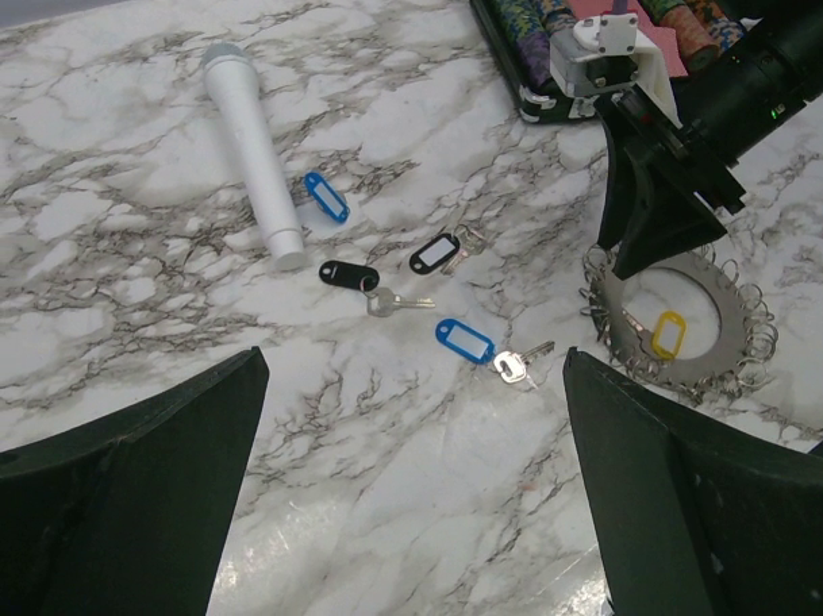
If I exchange the positions of the plain black-tagged key at pixel (341, 274) and the yellow tag at pixel (670, 328), which way does the yellow tag at pixel (670, 328) travel in this photo, left or right?
Answer:
left
Tap the plain black-tagged key at pixel (341, 274) on its side farthest from the yellow tag at pixel (670, 328). Does it scoot left or right as the camera sees it?
Answer:
right
After giving the photo a quarter turn to the left, is the gripper below or above the blue-tagged key at pixel (331, 203)?
Answer:
above
